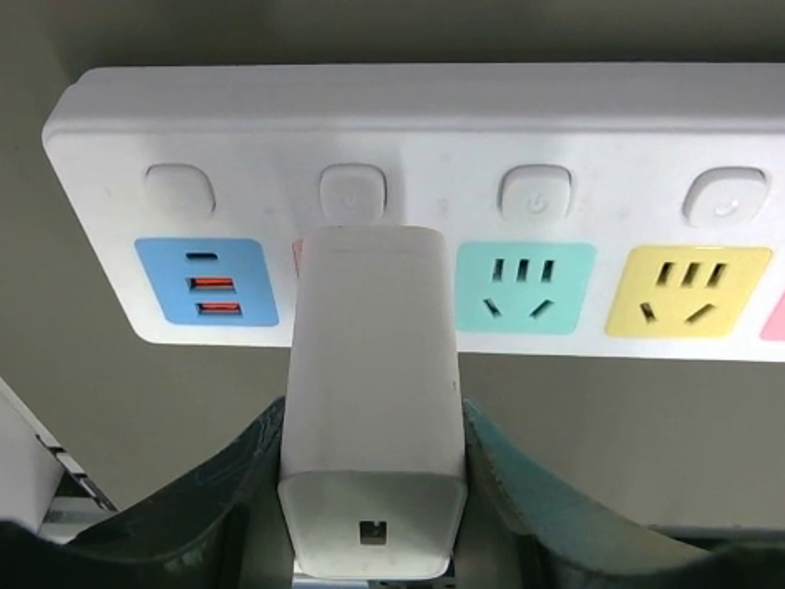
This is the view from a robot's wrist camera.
If a scanner read this picture from top to bottom, which of the white adapter located at (370, 490) or the power strip located at (663, 211) would get scanned last?
[A] the power strip
[B] the white adapter
=> [B] the white adapter
If the white adapter located at (370, 490) were knocked directly away from the power strip located at (663, 211), would it slide toward the left or right edge of the picture?
[A] left
[B] right
=> [A] left
If the camera image were flipped horizontally, on which side of the power strip located at (663, 211) would the white adapter located at (370, 490) appear, left or right?
[A] right
[B] left
=> [A] right
